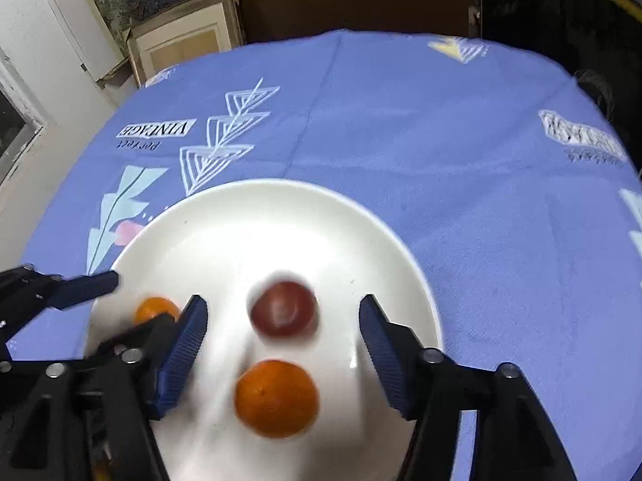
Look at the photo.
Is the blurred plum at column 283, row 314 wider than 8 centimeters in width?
No
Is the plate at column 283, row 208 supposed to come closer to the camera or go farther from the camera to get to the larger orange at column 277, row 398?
Closer
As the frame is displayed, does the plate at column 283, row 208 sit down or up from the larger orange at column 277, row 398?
Up
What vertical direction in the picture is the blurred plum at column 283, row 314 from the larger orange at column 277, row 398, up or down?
Up
